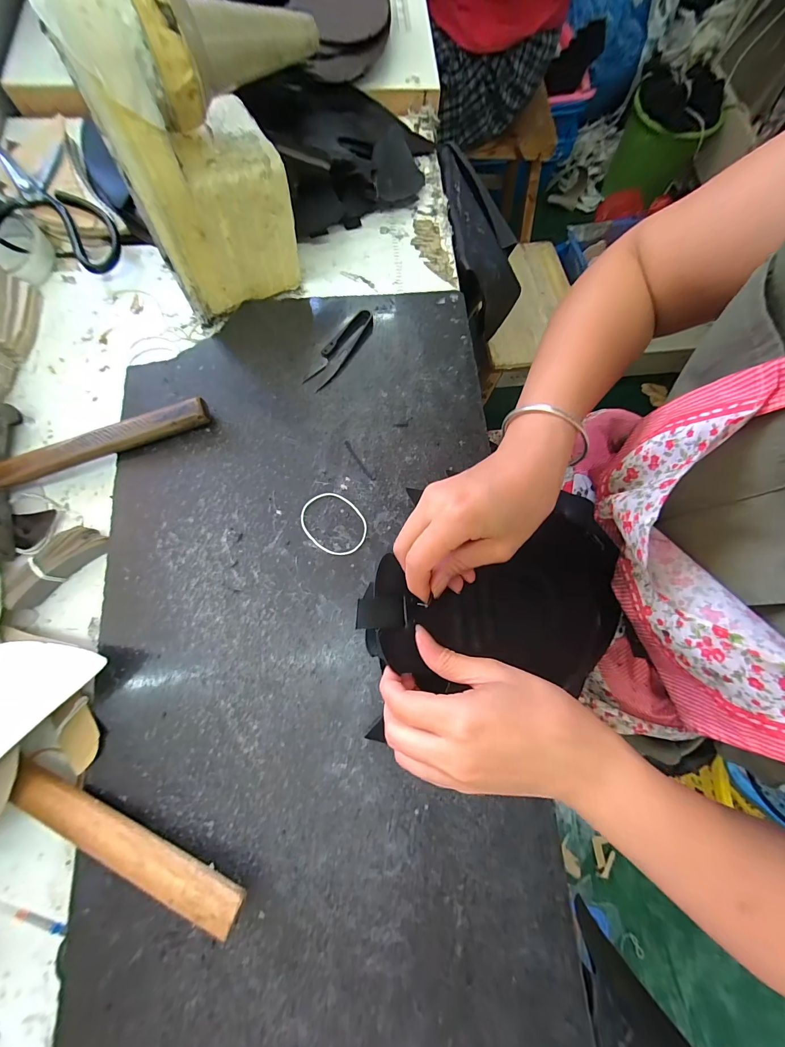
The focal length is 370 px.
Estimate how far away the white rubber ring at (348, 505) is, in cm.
32.6
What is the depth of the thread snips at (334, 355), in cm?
37.2
